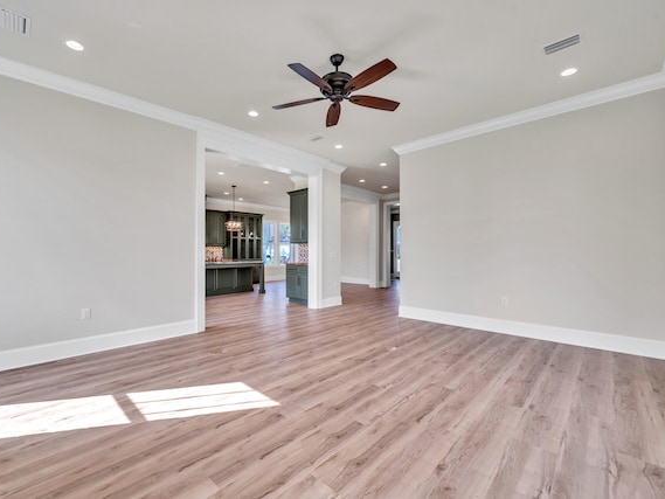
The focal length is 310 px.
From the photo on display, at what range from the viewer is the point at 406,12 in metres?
2.41

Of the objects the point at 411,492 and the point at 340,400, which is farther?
the point at 340,400

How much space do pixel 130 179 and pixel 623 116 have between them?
19.3 feet

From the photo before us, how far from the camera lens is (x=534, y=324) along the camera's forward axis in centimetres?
423

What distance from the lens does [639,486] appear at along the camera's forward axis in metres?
1.60

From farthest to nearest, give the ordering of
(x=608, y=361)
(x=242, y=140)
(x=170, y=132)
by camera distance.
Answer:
1. (x=242, y=140)
2. (x=170, y=132)
3. (x=608, y=361)

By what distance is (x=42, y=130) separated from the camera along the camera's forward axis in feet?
10.2

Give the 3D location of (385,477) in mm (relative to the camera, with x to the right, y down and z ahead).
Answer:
(268, 1182, 1606)

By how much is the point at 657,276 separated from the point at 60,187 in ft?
21.4

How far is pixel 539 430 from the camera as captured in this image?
2.08m

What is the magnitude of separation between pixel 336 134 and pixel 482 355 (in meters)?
3.71

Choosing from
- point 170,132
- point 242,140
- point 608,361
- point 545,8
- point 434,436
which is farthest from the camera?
point 242,140

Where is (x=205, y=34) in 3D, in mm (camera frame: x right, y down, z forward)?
(-1101, -1847, 2589)

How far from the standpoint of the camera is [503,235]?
452cm

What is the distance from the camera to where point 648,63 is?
319 cm

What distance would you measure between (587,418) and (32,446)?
361 centimetres

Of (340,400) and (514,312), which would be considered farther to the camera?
(514,312)

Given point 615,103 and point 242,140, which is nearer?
point 615,103

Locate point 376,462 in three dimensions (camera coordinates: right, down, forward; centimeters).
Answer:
(24, 118, 172)

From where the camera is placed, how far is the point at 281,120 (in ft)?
14.2

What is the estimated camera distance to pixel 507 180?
4496 millimetres

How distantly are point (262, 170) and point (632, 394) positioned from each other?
21.7ft

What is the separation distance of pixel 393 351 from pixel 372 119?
3.12 meters
